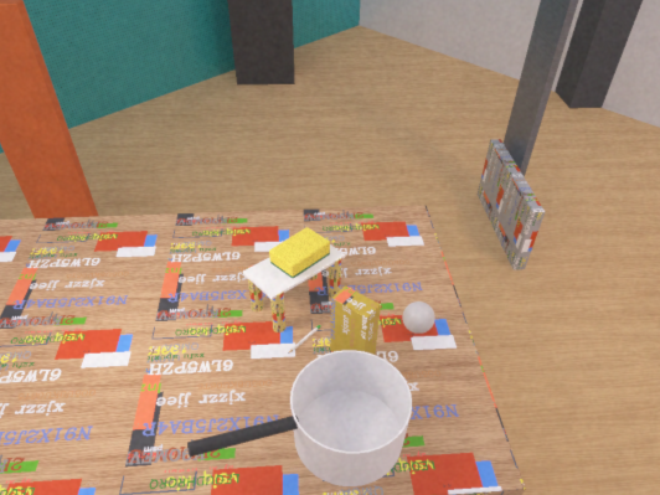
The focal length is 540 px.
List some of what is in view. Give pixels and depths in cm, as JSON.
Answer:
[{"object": "ball", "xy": [418, 316], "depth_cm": 108.8}, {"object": "box", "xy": [354, 321], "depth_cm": 95.0}, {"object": "pot", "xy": [339, 418], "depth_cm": 96.5}, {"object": "sponge", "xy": [299, 252], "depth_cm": 109.7}]

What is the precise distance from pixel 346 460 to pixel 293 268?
0.400 m

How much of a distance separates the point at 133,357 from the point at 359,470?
51.8 cm

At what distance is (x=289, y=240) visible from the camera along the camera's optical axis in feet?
3.699

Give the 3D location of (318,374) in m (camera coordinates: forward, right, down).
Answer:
(0.956, -0.021, 0.229)

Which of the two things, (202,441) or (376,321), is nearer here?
(202,441)

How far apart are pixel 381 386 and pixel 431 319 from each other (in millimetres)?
198

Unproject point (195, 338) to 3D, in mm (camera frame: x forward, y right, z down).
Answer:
(1113, -280, 190)

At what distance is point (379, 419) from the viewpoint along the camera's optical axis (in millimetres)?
964

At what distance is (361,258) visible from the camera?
131.3 cm

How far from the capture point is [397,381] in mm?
922

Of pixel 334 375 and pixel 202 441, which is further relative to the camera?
pixel 334 375

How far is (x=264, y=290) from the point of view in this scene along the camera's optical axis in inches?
41.84

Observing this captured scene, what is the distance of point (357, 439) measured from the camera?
932mm

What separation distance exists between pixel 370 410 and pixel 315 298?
1.025 ft

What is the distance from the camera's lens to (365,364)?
0.959m

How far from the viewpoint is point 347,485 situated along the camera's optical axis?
2.850 ft
